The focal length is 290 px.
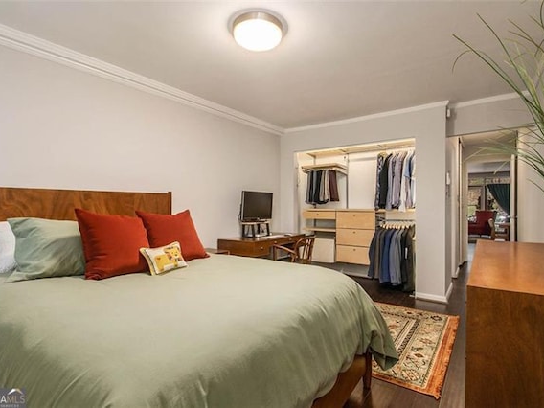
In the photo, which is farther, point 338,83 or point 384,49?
point 338,83

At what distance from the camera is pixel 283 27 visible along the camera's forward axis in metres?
2.10

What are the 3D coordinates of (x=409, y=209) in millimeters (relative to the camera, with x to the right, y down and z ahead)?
(2055, 81, 4361)

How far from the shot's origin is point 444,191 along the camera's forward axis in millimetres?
3556

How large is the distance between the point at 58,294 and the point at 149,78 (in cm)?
233

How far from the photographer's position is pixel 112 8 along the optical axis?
1937 mm

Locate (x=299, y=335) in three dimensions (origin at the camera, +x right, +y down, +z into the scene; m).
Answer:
(0.12, 0.56, 1.24)

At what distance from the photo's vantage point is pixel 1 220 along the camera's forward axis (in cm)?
211

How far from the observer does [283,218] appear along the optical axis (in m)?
5.07

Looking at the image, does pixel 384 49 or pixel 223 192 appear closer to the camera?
pixel 384 49

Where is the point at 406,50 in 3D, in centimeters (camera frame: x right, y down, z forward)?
(111, -127, 241)

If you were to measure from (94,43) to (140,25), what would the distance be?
542mm

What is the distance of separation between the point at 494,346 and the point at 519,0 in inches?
84.0

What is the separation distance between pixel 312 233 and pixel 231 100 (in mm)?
2709

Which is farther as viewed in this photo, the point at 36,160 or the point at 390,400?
the point at 36,160

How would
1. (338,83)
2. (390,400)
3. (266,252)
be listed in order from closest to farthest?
(390,400) → (338,83) → (266,252)

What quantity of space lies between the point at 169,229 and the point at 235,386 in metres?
1.69

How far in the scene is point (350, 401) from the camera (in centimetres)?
179

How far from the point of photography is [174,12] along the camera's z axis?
196cm

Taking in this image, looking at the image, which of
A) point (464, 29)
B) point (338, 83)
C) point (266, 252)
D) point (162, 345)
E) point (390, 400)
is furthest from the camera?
point (266, 252)

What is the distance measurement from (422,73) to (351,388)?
9.10 ft

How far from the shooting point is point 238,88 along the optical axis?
324 cm

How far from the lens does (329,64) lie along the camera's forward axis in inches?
105
